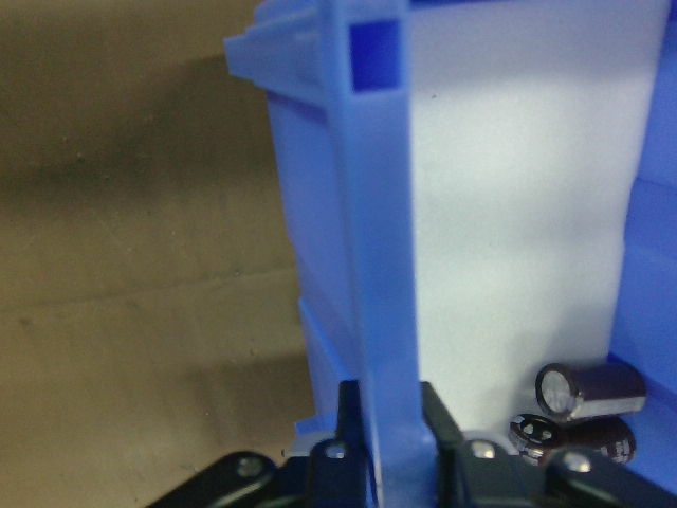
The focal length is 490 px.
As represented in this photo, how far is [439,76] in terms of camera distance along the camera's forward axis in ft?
0.727

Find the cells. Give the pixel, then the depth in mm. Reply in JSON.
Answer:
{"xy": [592, 391], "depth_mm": 265}

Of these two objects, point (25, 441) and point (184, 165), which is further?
point (25, 441)

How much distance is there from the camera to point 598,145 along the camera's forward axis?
24.7 centimetres

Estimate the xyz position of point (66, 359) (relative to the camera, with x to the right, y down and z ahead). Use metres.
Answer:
(-0.159, 0.060, 0.281)

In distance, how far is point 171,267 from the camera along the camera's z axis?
269mm

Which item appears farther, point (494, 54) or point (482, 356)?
point (482, 356)

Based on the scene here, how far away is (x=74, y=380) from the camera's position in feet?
0.939

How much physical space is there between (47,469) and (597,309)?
350mm

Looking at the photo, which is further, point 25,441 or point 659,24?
point 25,441

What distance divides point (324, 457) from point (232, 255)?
0.180m

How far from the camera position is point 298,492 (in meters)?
0.098

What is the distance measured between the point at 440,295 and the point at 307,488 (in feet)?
0.577

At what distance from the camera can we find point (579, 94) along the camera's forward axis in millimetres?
236

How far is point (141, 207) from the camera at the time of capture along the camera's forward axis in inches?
10.05

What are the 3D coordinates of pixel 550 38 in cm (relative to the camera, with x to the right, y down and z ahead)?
(9.5, -9.9, 22.4)

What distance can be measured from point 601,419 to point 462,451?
208 millimetres

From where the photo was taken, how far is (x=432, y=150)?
0.233 m
